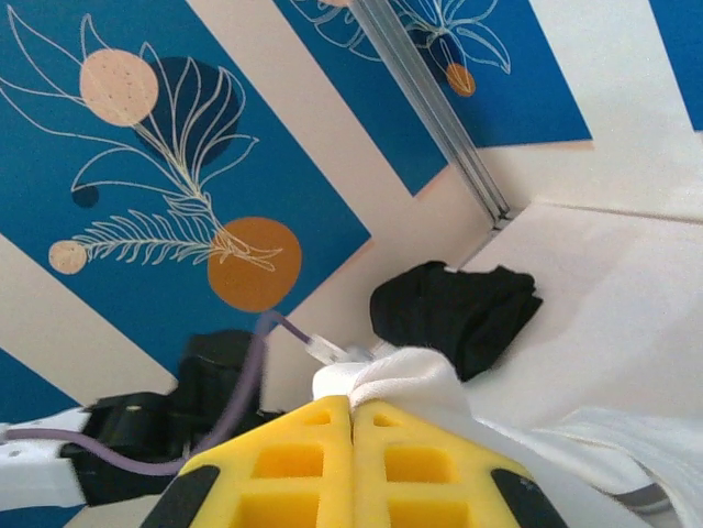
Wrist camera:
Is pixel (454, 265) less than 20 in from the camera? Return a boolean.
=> False
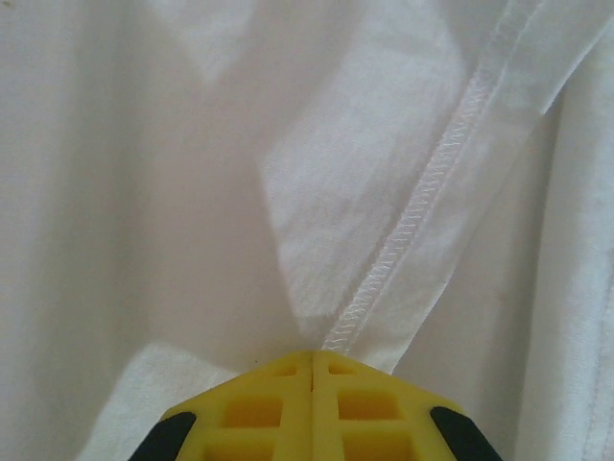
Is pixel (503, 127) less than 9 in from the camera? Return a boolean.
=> True
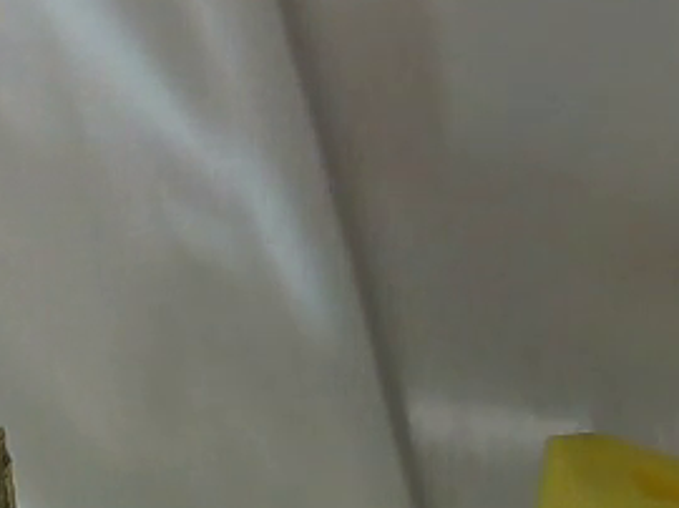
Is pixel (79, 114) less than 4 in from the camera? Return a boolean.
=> False
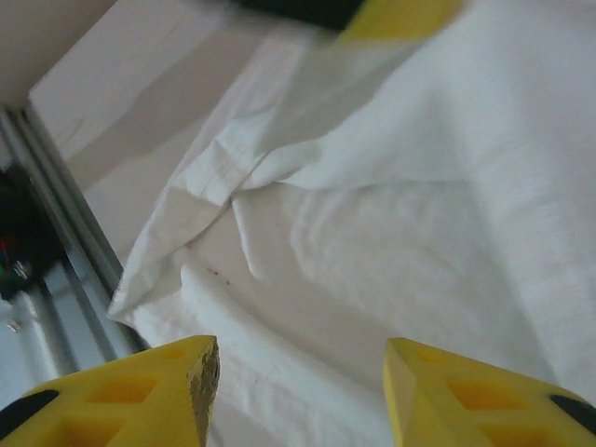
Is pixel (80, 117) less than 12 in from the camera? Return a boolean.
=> False
